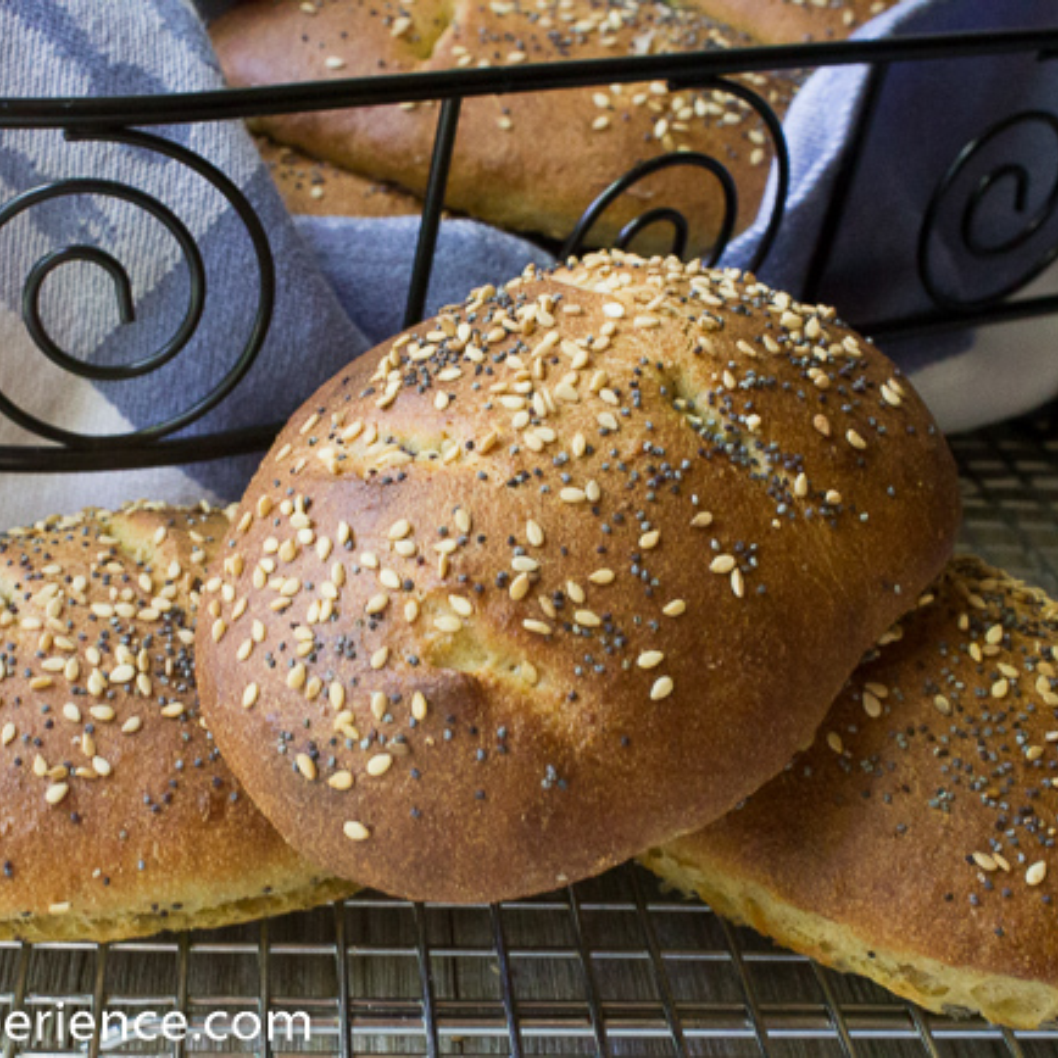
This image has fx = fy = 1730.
Prompt: To grasp the round seeded bread roll near column 566, row 576, what opening width is needed in mm?
Response: 103 mm

